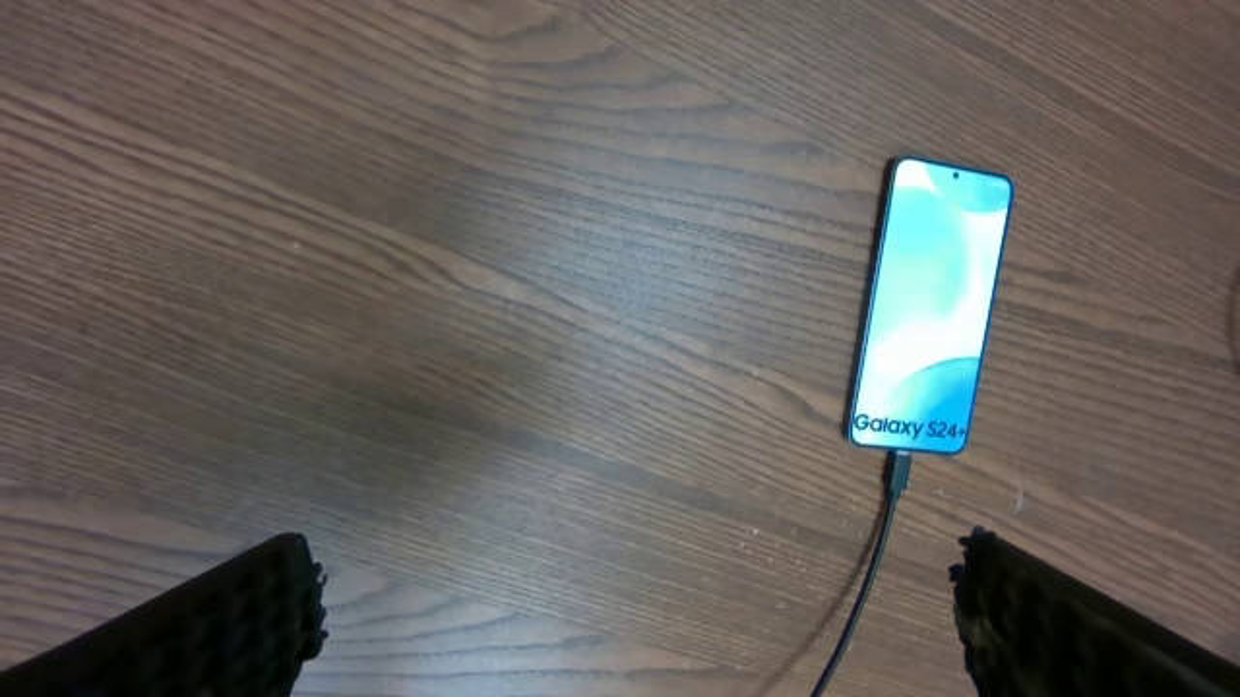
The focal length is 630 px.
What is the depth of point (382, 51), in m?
0.282
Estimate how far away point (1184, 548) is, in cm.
41.0
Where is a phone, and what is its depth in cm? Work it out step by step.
Location: (950, 200)
Edge pixels: (906, 449), (954, 164)
Size in the image = sqrt((954 - 906)^2 + (449 - 164)^2) = 289 px
Actual size ≈ 15.6 cm
Distance from the camera = focal length * actual size / size in the image = 630 * 15.6 / 289 = 34.0 cm
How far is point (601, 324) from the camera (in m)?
0.316
